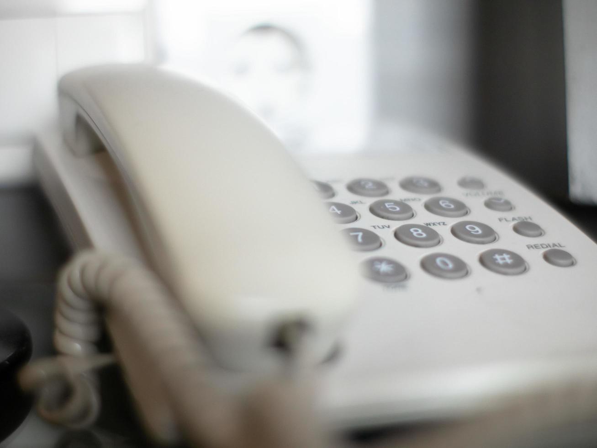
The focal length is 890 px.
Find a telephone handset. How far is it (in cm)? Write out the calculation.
Location: (213, 209)
Endpoints: (99, 68), (330, 348)
Apparent span = sqrt((330 - 99)**2 + (348 - 68)**2) = 363 px
Physical span ~ 9.2 cm
Distance = focal length * physical span / apparent span = 890 * 9.2 / 363 = 22.6 cm
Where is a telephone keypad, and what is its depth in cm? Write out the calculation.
Location: (429, 233)
Endpoints: (329, 210), (574, 258)
Apparent span = sqrt((574 - 329)**2 + (258 - 210)**2) = 250 px
Physical span ~ 7.6 cm
Distance = focal length * physical span / apparent span = 890 * 7.6 / 250 = 27.1 cm
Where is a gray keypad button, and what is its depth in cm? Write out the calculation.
Location: (503, 261)
Endpoints: (479, 257), (526, 267)
Apparent span = sqrt((526 - 479)**2 + (267 - 257)**2) = 48 px
Physical span ~ 1.4 cm
Distance = focal length * physical span / apparent span = 890 * 1.4 / 48 = 26.0 cm
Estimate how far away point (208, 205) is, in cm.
22.3
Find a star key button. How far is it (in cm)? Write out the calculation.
Location: (384, 270)
Endpoints: (361, 266), (407, 274)
Apparent span = sqrt((407 - 361)**2 + (274 - 266)**2) = 47 px
Physical span ~ 1.3 cm
Distance = focal length * physical span / apparent span = 890 * 1.3 / 47 = 24.6 cm
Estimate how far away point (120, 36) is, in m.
0.355
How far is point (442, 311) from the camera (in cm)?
23.5
